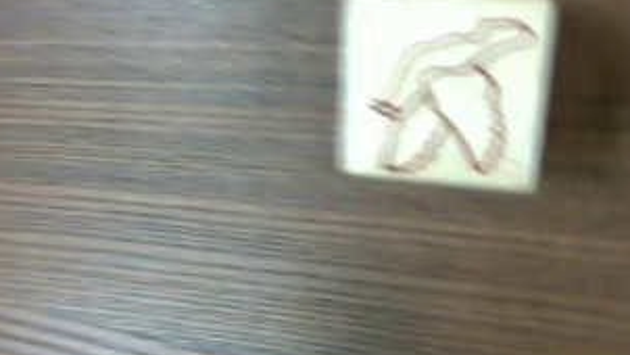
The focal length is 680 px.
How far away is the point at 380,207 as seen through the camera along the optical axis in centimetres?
14.2

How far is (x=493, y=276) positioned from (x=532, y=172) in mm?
42

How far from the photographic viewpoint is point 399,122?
0.11m

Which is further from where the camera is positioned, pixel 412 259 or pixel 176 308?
pixel 176 308

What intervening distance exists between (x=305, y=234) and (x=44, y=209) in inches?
2.69

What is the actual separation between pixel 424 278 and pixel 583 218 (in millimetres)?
34

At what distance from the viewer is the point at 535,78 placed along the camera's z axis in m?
0.10

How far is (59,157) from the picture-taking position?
16.3cm

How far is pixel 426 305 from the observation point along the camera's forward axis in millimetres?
144

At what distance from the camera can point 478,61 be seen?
0.331ft

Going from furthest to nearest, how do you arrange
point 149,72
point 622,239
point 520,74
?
point 149,72
point 622,239
point 520,74

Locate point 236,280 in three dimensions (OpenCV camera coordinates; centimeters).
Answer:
(-1.8, 2.4, 15.6)

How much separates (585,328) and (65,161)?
0.12 m

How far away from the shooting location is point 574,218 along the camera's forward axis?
131mm

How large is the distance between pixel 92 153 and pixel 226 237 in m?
0.04

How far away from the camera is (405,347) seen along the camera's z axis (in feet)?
0.48

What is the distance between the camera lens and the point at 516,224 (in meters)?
0.14

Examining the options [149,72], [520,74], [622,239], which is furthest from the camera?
[149,72]

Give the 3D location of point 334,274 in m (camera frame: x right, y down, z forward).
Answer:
(0.004, 0.021, 0.149)

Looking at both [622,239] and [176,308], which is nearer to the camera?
[622,239]

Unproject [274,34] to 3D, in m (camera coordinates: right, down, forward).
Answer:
(-0.008, -0.030, 0.141)
